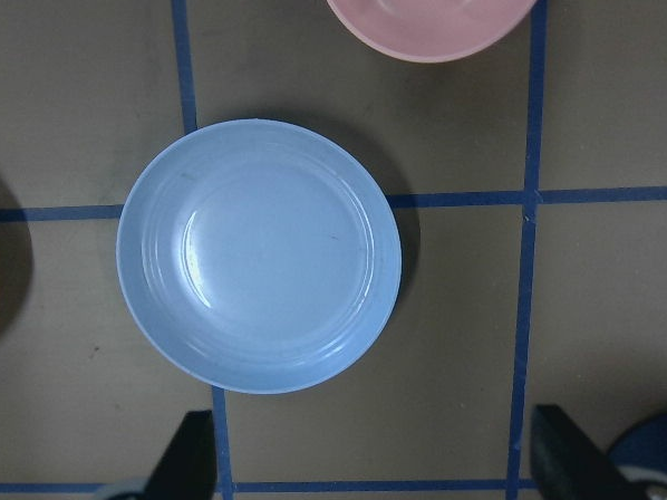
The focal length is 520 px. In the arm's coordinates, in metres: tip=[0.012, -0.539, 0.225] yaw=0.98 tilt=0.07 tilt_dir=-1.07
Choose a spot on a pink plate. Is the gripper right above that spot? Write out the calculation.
Pink plate: pixel (424, 13)
Going straight down, the gripper lands at: (358, 256)
Offset right in the image ≈ 0.044 m
Offset up in the image ≈ 0.164 m
Image right, in the arm's axes = (cos(yaw), sin(yaw)) = (cos(0.98), sin(0.98)) = (0.557, 0.830)
Image up, in the arm's axes = (-sin(yaw), cos(yaw)) = (-0.830, 0.557)
Move = offset right × image right + offset up × image up = 0.044 × (0.557, 0.830) + 0.164 × (-0.830, 0.557) = (-0.112, 0.128) m
New position = tip + move = (0.012, -0.539) + (-0.112, 0.128) = (-0.100, -0.411) m
Length of the move = √((-0.112)² + 0.128²) = 0.170 m
Lined up (within 0.02 m)? 0.170 ≥ 0.02, so no
